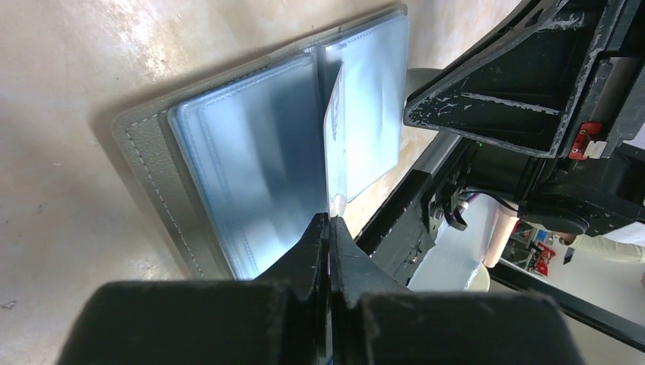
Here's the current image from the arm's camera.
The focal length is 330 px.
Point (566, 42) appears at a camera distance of 142 mm.
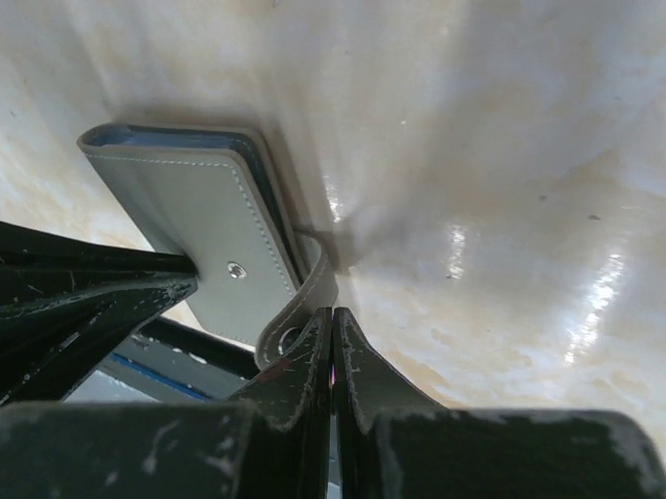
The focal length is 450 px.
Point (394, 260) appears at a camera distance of 150 mm.
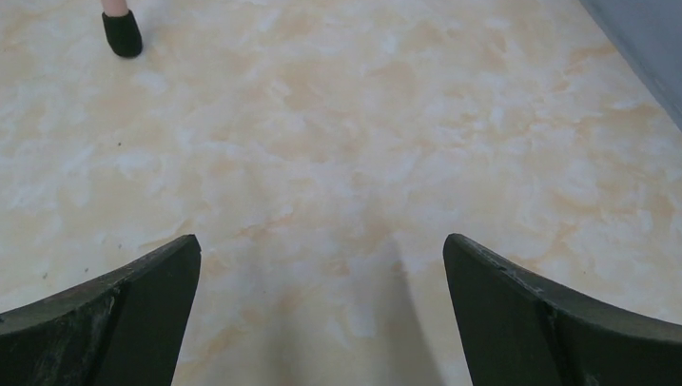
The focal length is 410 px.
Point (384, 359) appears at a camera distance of 181 mm.
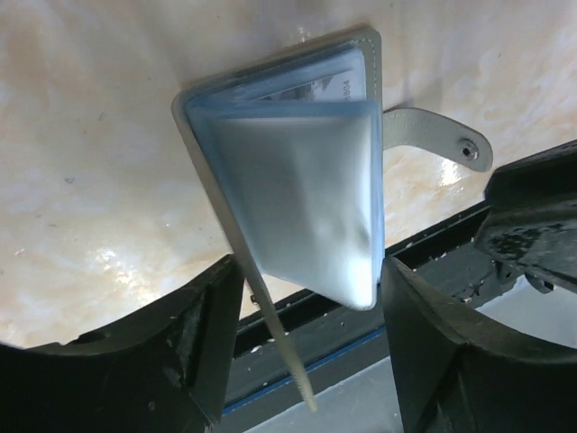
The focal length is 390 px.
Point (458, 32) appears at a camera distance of 163 mm.
